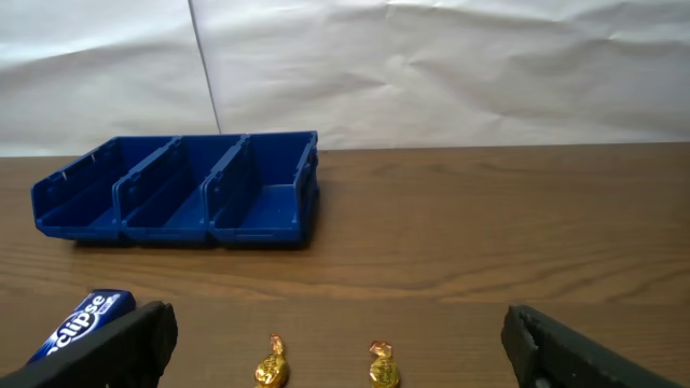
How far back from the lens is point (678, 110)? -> 539 millimeters
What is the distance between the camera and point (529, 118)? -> 560 millimeters
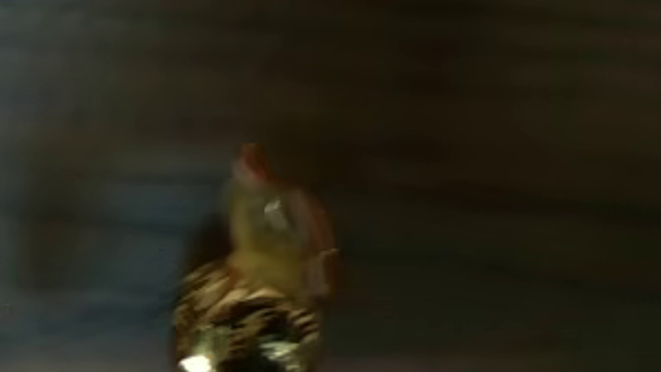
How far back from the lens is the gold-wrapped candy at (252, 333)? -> 102 millimeters
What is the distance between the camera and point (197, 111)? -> 102 millimeters
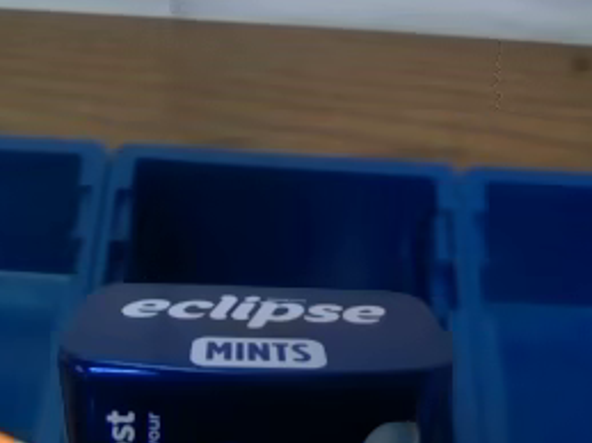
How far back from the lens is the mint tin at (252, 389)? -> 67 millimeters
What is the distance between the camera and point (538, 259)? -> 253 millimeters
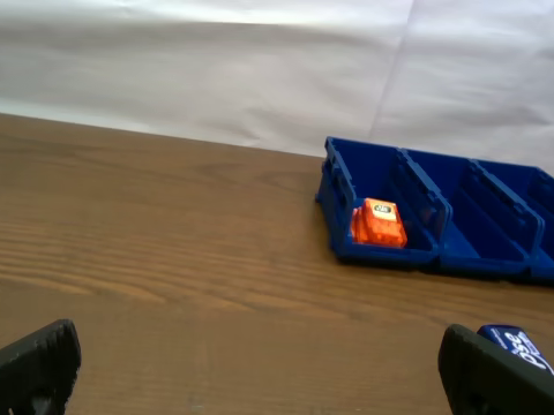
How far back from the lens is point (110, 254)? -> 345 millimeters
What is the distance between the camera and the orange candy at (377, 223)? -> 397 millimeters
